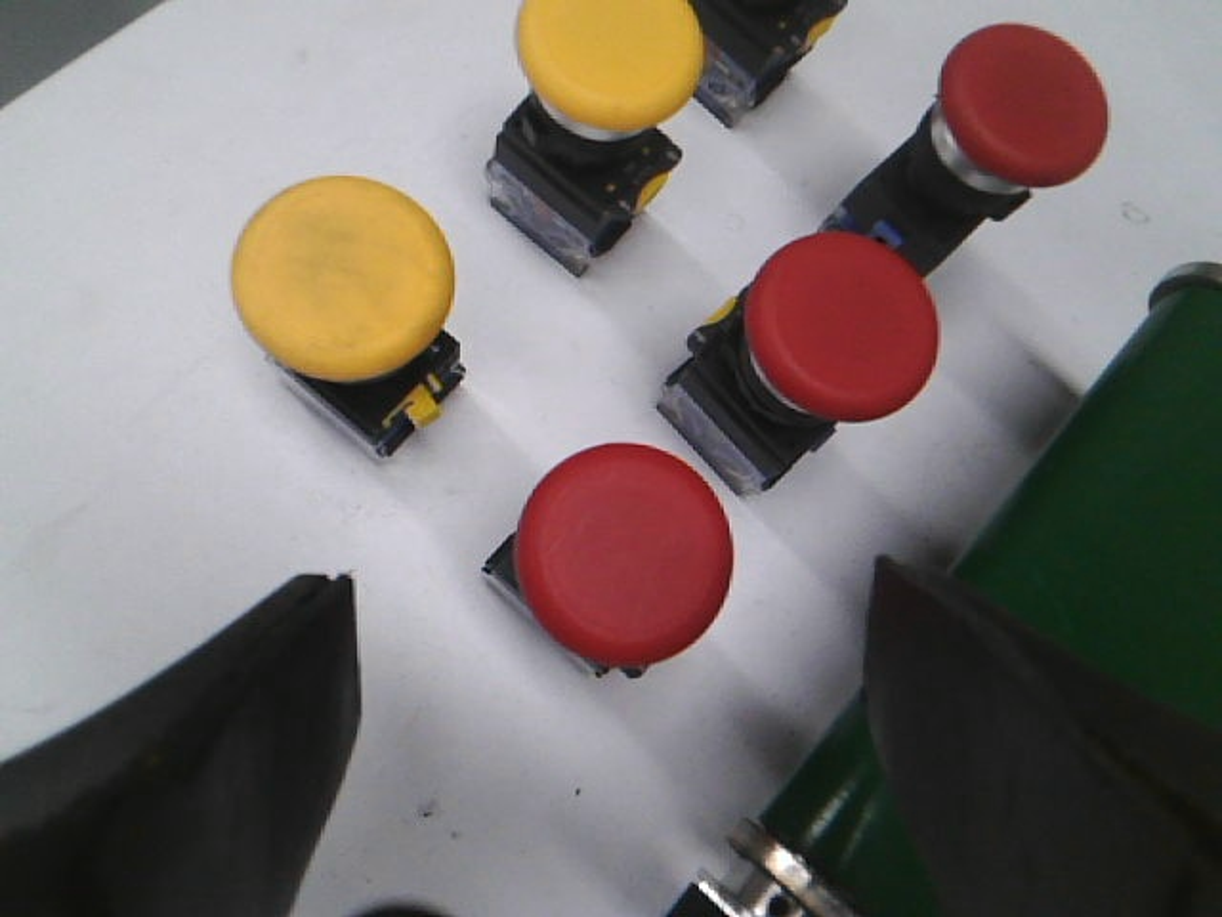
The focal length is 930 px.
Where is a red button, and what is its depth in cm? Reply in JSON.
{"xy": [621, 549], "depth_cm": 16.1}
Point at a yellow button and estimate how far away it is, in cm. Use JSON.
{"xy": [340, 262], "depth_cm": 16.5}
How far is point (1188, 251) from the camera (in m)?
0.29
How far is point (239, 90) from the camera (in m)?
0.25
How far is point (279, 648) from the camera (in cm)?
9.3
